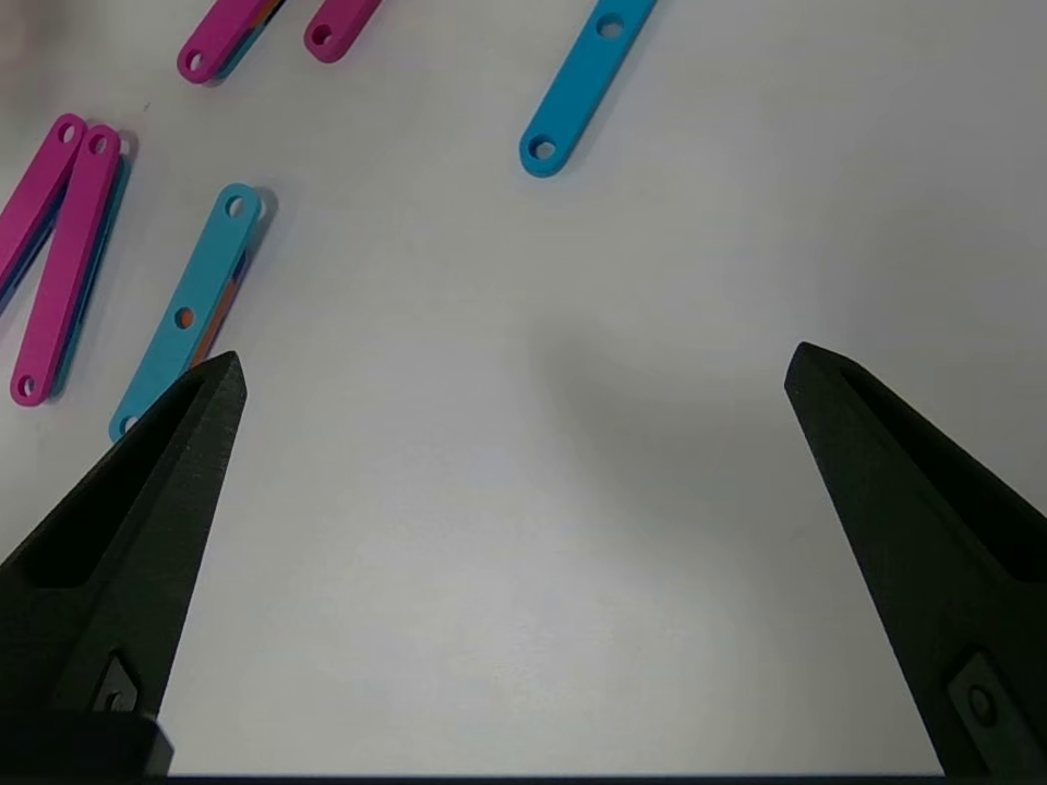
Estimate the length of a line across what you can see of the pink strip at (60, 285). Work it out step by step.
Actual size ≈ 12.9 cm
Edge pixels: (25, 405), (107, 126)
Apparent size = √((107 − 25)² + (405 − 126)²) = 291 px
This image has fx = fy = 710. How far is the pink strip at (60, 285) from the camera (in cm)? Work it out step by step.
Depth = focal length × actual size ÷ apparent size = 710 × 12.9 ÷ 291 = 31.5 cm
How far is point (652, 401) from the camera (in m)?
0.243
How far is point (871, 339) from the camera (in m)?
0.226
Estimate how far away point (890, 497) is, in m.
0.093
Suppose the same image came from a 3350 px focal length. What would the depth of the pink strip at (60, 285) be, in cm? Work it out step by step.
Depth = focal length × actual size ÷ apparent size = 3350 × 12.9 ÷ 291 = 148.5 cm
